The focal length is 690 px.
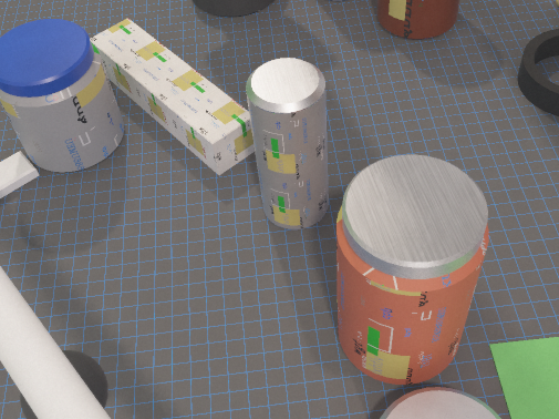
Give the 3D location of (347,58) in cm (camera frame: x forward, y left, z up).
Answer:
(66.9, -6.5, 14.6)

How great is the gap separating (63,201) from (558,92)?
429mm

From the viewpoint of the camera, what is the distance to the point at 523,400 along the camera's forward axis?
443 millimetres

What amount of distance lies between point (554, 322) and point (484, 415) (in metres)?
0.110

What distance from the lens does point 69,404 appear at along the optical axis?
25.2 cm

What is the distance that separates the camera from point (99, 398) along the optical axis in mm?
317

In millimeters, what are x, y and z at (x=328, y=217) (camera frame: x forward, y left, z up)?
(550, -39, -7)

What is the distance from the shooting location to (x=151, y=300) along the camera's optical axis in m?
0.514

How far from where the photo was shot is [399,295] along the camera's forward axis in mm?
366

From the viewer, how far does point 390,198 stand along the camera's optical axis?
375 mm

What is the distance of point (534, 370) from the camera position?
0.455 m

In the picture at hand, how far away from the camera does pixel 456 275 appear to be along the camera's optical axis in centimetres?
36.2

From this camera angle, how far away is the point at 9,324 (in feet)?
0.904

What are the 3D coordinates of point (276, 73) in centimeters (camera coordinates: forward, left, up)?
(45.9, 0.2, 9.0)

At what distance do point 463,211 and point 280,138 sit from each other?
0.144 m
